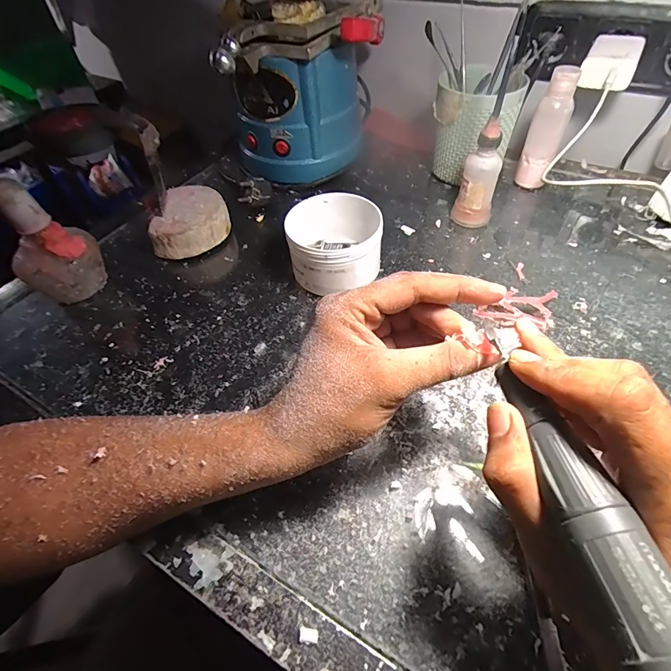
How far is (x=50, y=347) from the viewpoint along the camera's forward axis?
37.1cm

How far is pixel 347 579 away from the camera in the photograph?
0.24m

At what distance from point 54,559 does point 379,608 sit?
0.19m

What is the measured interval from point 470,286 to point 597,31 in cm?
46.5

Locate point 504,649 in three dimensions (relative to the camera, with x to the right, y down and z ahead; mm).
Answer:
(92, 171, 213)

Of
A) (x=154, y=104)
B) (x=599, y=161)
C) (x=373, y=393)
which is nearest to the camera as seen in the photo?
(x=373, y=393)

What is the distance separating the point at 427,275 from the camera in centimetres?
21.3

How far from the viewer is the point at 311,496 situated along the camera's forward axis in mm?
269

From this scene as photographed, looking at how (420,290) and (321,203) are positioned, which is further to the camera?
(321,203)

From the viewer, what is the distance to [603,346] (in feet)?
1.10

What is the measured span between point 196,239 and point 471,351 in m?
0.33

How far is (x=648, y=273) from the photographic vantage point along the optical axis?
0.39 metres

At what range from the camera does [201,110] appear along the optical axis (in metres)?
0.96

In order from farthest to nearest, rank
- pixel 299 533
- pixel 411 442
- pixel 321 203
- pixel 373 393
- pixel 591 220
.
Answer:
pixel 591 220
pixel 321 203
pixel 411 442
pixel 299 533
pixel 373 393

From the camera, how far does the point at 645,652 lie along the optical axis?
114mm

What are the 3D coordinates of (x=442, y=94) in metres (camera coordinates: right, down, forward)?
(0.121, -0.275, 0.444)

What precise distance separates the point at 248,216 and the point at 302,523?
360 mm

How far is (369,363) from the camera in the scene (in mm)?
204

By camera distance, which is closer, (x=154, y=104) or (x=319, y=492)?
(x=319, y=492)

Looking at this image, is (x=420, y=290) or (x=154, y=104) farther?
(x=154, y=104)

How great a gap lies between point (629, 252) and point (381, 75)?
1.374 feet

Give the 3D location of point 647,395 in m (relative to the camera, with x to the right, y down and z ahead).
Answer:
(0.107, 0.021, 0.134)

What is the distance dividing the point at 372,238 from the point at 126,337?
25.2 cm
